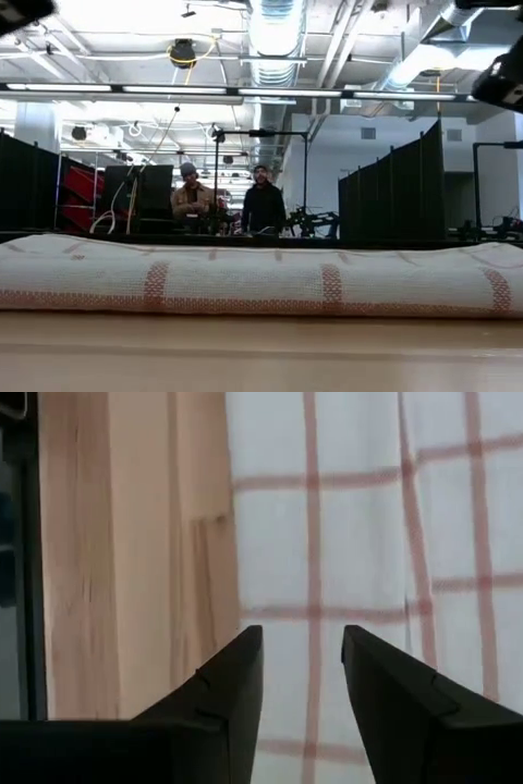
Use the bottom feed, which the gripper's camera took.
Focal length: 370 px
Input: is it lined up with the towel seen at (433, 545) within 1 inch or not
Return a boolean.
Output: false
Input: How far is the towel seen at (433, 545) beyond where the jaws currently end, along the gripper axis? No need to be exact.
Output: 0.08 meters
